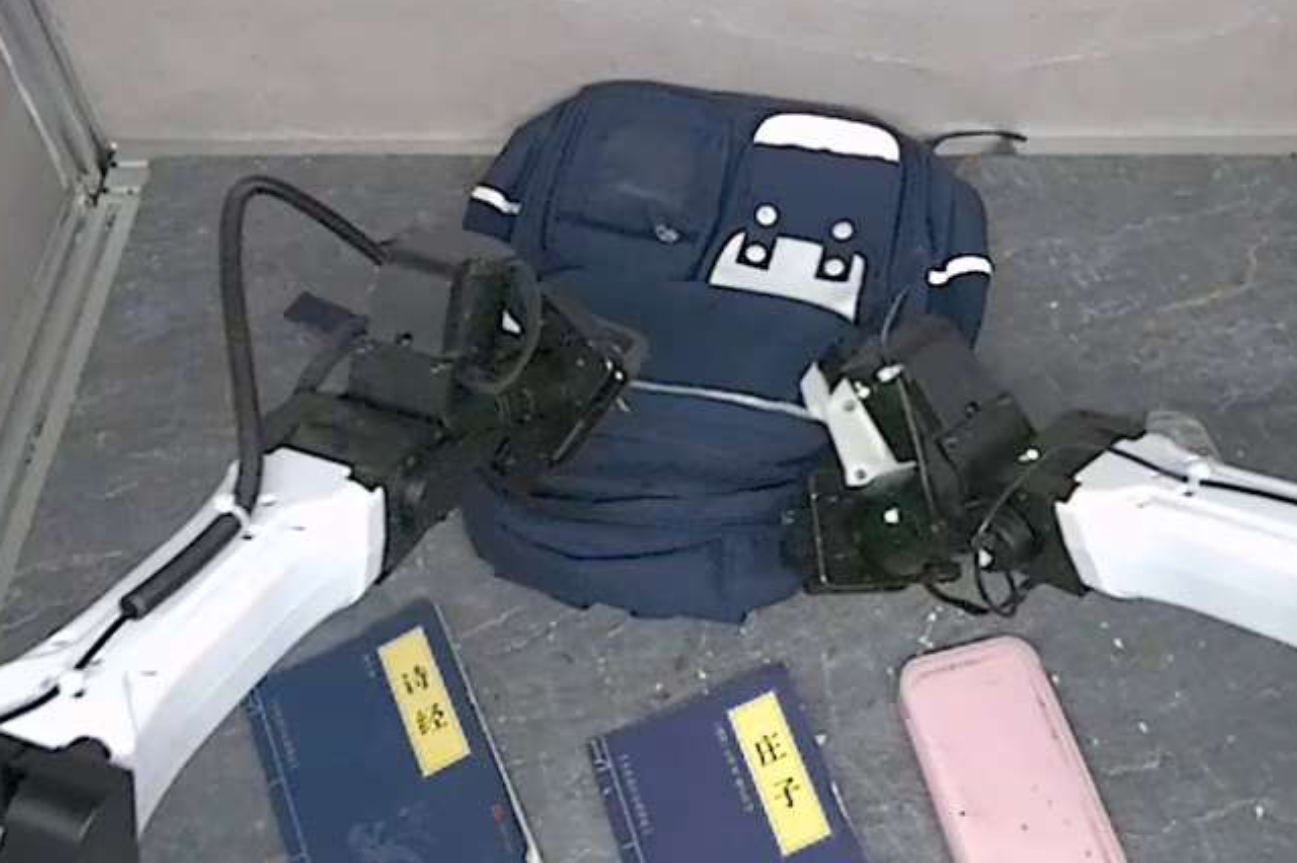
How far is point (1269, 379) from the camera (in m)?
1.087
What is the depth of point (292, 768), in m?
0.891
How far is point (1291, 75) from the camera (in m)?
1.221
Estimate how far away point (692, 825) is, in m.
0.868
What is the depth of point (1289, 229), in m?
1.186
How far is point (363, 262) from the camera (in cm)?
116.1
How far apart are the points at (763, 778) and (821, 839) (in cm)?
4.9
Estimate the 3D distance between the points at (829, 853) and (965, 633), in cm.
17.5
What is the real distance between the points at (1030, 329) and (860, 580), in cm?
35.5
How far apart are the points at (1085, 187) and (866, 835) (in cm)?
56.6
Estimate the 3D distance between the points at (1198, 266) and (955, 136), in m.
0.221
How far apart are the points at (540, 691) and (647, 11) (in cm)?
53.0
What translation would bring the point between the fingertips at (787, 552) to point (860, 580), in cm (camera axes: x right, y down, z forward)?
3.7, -0.2, -9.9
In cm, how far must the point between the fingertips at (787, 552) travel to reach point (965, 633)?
13.3
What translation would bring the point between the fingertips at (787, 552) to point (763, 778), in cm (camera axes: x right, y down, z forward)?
-1.7, 12.5, -5.1
